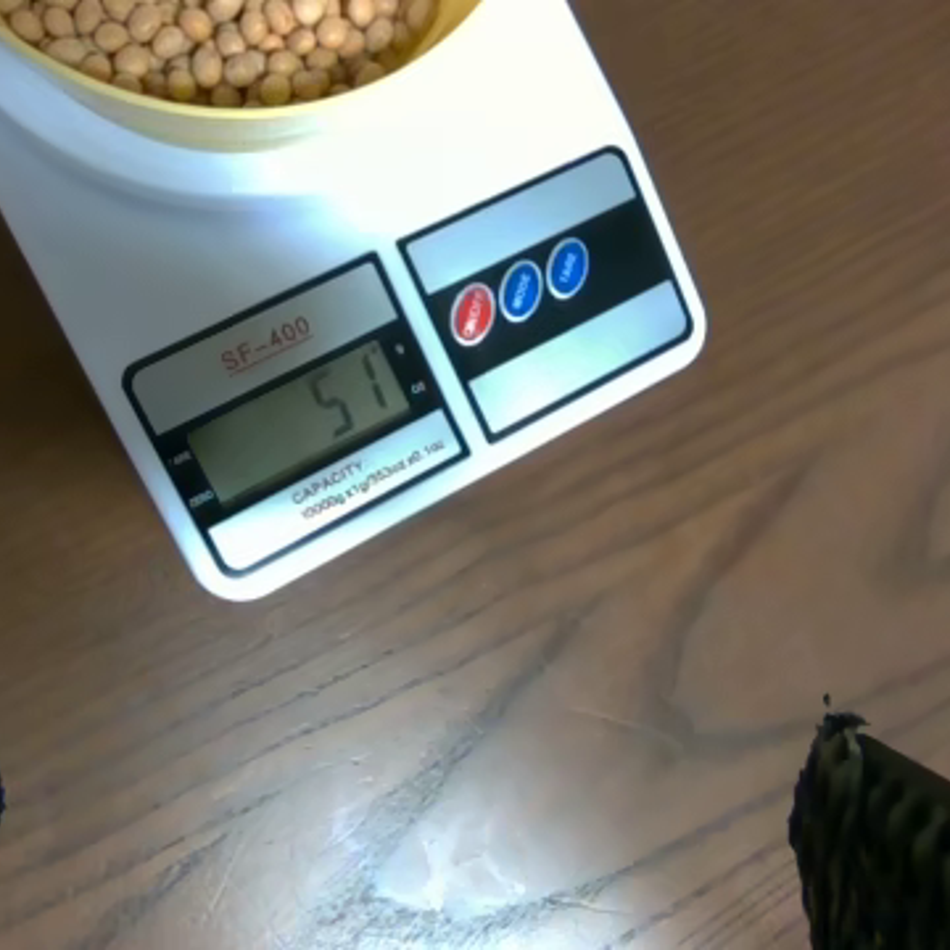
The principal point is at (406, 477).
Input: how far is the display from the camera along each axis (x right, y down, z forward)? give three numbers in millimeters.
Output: (-29, -11, 204)
